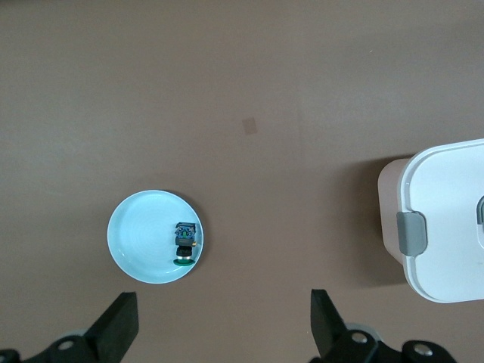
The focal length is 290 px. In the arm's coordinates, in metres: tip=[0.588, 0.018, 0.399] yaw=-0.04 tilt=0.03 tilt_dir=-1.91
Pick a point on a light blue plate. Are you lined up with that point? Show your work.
Light blue plate: pixel (144, 222)
Going straight down, the gripper lands at: (241, 192)
Error right in the picture ≈ -0.191 m
Error up in the picture ≈ -0.056 m
Picture right, in the arm's axes = (cos(yaw), sin(yaw)) = (cos(-0.04), sin(-0.04)) = (0.999, -0.040)
Picture up, in the arm's axes = (-sin(yaw), cos(yaw)) = (0.040, 0.999)
Move = error right * picture right + error up * picture up = -0.191 * (0.999, -0.040) + (-0.056) * (0.040, 0.999) = (-0.193, -0.048) m
New position = tip + move = (0.588, 0.018) + (-0.193, -0.048) = (0.395, -0.030) m
Length of the move = sqrt((-0.193)^2 + (-0.048)^2) = 0.199 m
Lined up (within 0.02 m)? 0.199 >= 0.02, so no
